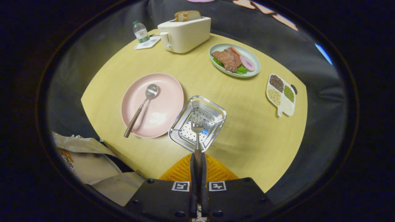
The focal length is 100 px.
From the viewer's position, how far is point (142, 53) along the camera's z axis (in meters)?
0.346

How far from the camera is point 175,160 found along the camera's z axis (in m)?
0.264

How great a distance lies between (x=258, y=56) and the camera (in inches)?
13.23

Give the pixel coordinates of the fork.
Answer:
(197, 131)

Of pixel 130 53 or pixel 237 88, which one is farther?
pixel 130 53

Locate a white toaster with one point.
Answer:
(184, 33)

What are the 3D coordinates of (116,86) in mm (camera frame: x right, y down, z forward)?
(-366, -148, 314)

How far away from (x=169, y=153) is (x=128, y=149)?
0.162 metres

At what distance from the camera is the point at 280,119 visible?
285 mm

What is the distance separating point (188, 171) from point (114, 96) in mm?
439

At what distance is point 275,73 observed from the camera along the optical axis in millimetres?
319

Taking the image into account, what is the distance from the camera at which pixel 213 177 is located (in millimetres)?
79

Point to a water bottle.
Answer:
(140, 32)

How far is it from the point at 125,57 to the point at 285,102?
31.48 inches

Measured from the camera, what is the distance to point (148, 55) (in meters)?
0.341

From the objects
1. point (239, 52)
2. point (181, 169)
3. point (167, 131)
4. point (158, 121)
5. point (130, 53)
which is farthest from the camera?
point (130, 53)

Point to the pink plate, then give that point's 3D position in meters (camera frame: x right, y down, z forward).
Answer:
(163, 111), at (-0.105, -0.013, 0.285)

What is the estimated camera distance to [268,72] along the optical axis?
0.317 metres

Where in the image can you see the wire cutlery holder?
(216, 108)

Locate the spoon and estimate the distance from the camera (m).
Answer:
[142, 106], 0.279 m

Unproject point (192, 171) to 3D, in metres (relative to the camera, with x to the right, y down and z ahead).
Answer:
(-0.007, 0.068, 0.091)

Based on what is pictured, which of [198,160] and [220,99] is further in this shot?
[220,99]

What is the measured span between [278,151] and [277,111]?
0.177 metres
